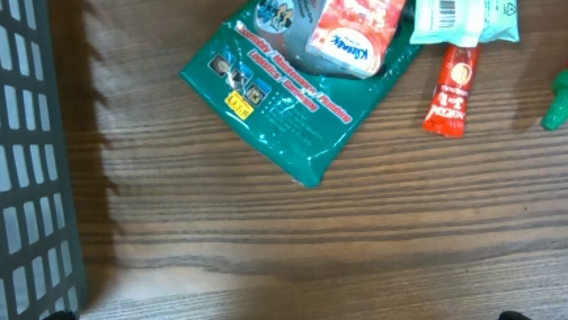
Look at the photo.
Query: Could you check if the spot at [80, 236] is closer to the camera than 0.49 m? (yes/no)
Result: yes
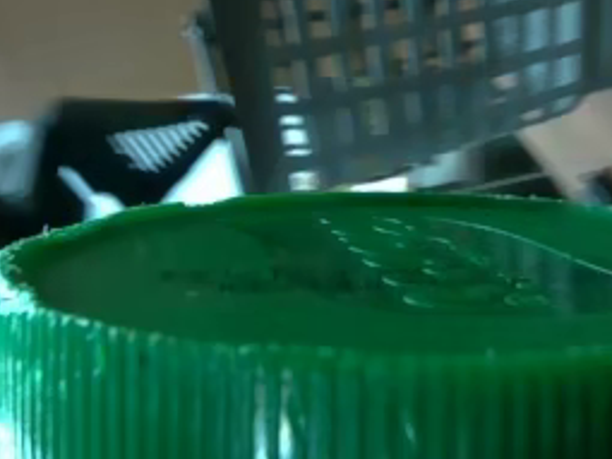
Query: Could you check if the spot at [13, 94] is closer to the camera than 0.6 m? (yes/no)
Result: no
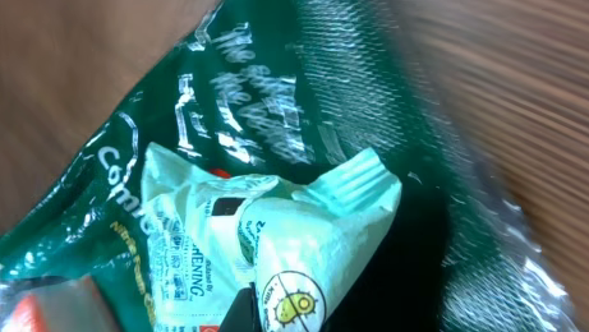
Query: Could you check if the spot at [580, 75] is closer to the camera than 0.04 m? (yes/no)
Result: no
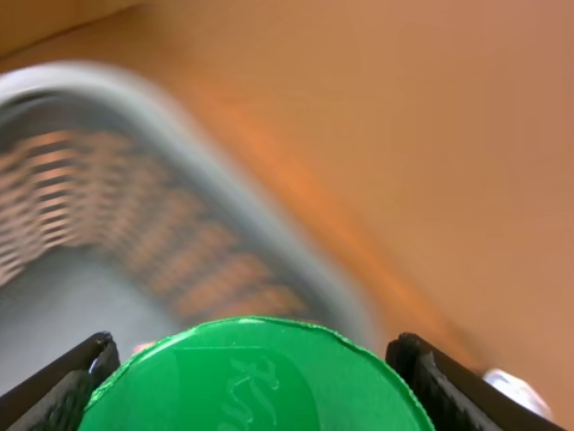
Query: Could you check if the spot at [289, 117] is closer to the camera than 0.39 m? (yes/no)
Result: no
